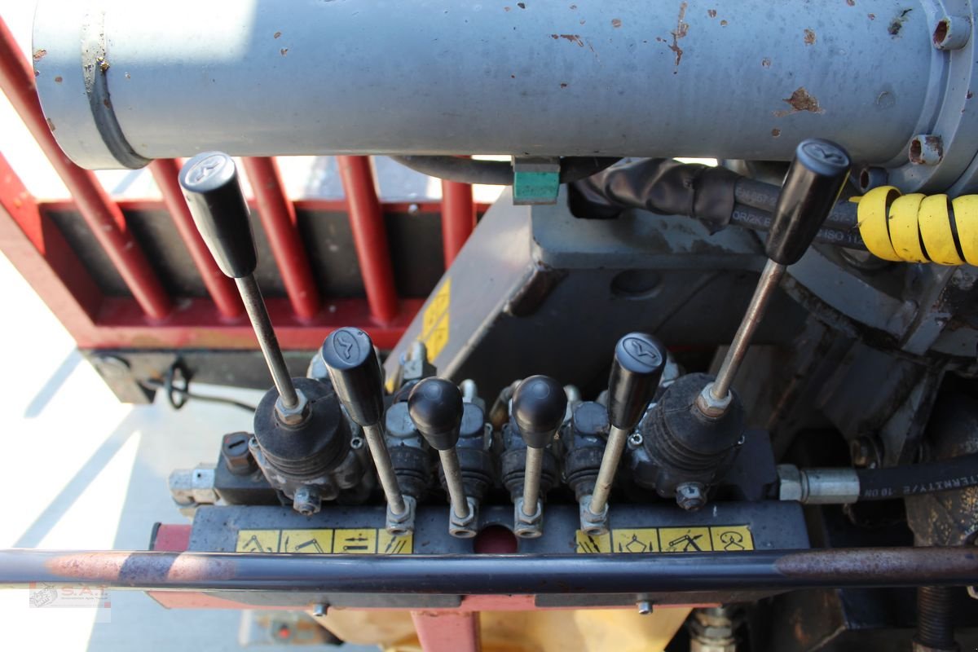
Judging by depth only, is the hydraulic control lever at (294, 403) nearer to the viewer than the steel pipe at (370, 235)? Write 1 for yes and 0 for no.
1
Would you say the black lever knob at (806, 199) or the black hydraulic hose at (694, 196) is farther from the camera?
black hydraulic hose
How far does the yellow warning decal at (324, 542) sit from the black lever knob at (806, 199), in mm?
506
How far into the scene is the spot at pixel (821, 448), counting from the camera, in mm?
1384
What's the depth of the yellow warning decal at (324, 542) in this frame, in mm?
1069
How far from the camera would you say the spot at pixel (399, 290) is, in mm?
2176
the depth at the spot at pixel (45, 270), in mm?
1993
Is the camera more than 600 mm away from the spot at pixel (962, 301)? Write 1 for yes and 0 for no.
1
